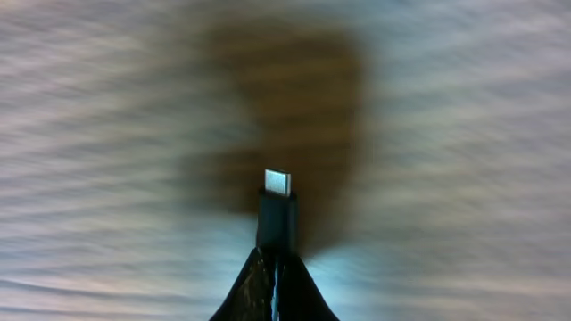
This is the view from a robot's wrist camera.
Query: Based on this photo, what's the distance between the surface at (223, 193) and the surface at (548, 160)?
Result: approximately 96 mm
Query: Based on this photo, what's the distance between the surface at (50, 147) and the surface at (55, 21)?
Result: approximately 37 mm
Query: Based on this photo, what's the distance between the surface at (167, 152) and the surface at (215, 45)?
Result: approximately 34 mm
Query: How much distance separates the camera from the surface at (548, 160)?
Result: approximately 83 mm
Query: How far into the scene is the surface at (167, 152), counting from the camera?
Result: approximately 87 mm
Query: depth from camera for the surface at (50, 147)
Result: approximately 88 mm
